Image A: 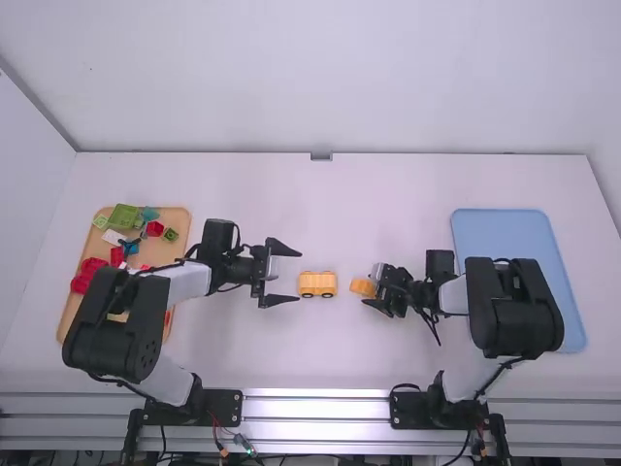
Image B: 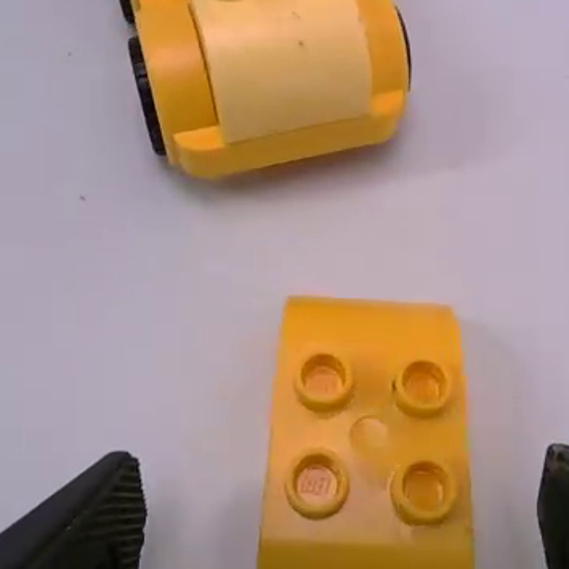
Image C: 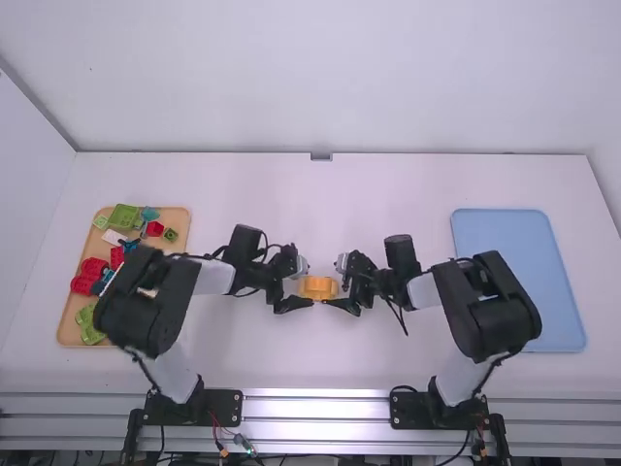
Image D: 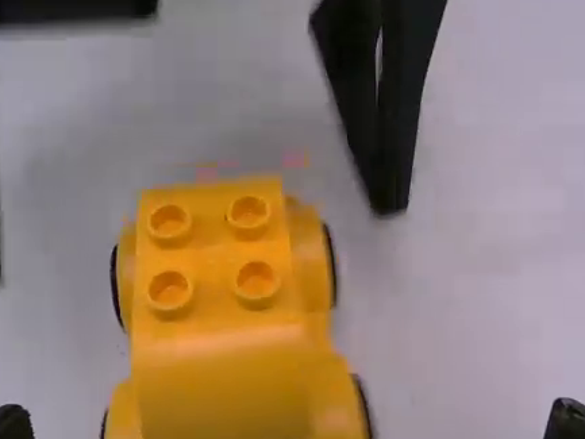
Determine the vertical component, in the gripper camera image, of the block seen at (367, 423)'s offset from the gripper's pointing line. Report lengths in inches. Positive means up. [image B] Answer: 0.3
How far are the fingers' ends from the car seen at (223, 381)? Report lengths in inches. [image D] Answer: 0.6
